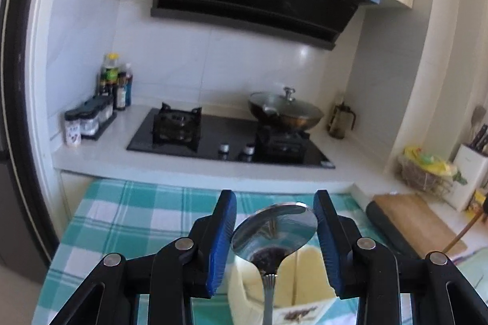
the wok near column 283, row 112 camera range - 0.877 metres.
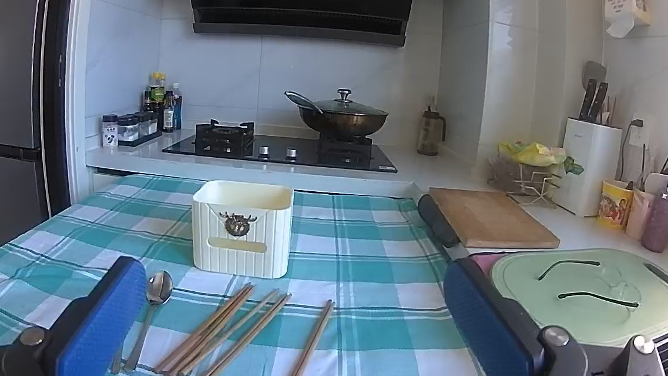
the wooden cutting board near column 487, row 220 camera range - 0.641 metres.
